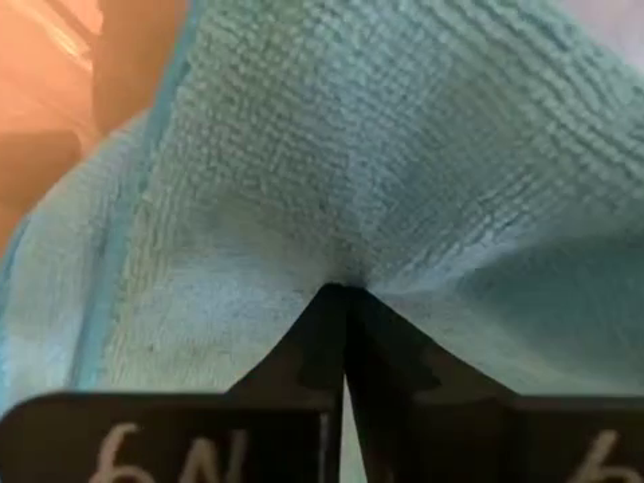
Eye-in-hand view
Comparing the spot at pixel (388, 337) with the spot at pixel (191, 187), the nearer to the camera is the spot at pixel (388, 337).
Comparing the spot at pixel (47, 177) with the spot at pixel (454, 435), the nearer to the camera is the spot at pixel (454, 435).
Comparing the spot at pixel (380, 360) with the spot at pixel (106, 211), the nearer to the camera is the spot at pixel (380, 360).
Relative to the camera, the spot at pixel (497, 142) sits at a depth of 9 centimetres.
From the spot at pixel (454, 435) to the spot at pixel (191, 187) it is 8 centimetres.
